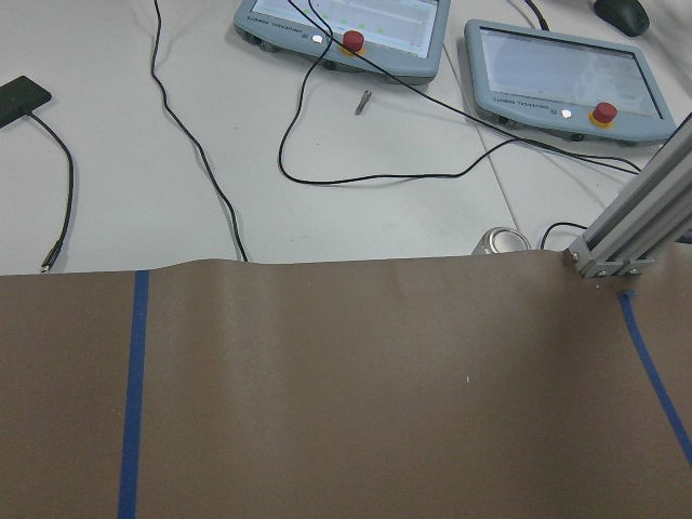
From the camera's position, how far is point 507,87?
0.71 meters

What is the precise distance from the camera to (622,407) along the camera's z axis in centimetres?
38.9

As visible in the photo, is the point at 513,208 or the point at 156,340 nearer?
the point at 156,340

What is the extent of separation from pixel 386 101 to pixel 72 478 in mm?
582

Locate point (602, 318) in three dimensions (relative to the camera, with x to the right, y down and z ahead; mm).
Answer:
(220, 49, 430)

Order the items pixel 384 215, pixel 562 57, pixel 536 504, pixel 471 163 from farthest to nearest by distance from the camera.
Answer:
pixel 562 57, pixel 471 163, pixel 384 215, pixel 536 504

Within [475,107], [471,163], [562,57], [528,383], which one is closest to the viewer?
[528,383]

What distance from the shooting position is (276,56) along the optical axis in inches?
28.28

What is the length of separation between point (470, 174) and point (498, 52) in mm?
238

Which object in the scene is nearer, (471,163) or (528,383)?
(528,383)

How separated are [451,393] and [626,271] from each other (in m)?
0.21

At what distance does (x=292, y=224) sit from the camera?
0.57 metres

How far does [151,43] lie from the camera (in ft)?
2.27

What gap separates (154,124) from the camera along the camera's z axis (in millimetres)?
615

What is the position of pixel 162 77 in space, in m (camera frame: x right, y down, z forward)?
(-0.242, -0.243, 0.661)

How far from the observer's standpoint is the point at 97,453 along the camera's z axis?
31.4cm

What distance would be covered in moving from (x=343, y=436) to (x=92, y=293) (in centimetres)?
21.0

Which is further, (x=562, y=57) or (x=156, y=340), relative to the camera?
(x=562, y=57)

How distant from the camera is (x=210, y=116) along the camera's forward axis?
0.64 m

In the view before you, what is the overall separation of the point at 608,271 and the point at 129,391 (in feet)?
1.30

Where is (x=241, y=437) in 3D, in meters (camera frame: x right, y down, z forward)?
(-0.069, 0.117, 0.333)

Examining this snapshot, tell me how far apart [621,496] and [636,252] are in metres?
0.20

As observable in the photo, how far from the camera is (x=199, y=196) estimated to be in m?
0.57
